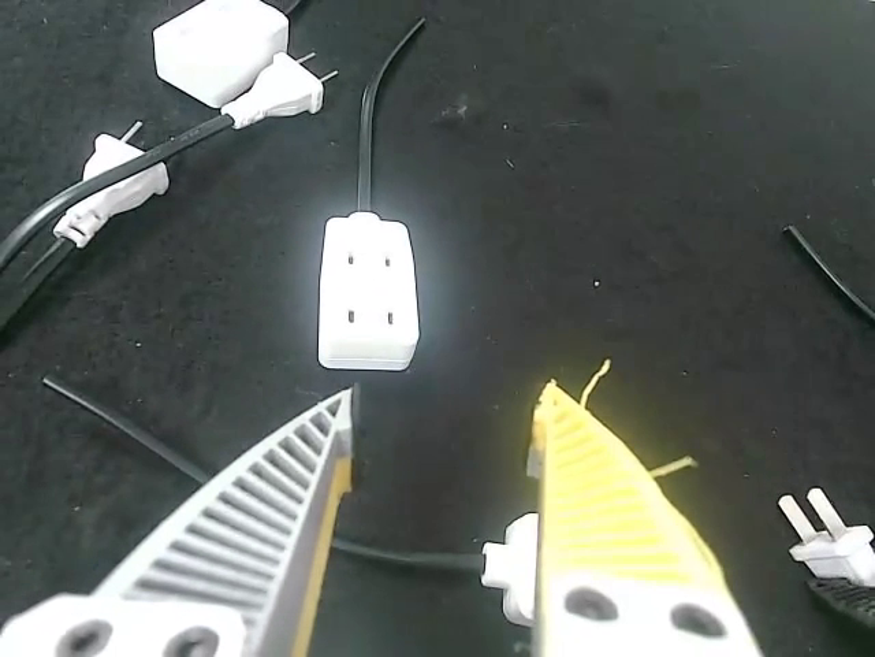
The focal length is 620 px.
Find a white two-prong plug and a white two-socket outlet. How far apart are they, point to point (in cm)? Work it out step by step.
White two-prong plug: at (837, 553), depth ≈ 19.1 cm
White two-socket outlet: at (369, 311), depth ≈ 19.1 cm
Gap in the image plane ≈ 16.2 cm
Depth gap = 19.1 - 19.1 = 0.0 cm
Total distance = sqrt(gap in the image plane^2 + depth gap^2) = sqrt(16.2^2 + 0.0^2) = 16.2 cm
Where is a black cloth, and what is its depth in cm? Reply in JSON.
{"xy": [596, 164], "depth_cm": 29.2}
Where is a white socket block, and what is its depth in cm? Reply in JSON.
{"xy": [213, 48], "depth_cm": 23.1}
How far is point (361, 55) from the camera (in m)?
0.284
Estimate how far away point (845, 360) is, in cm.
26.4
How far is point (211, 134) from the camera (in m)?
0.226
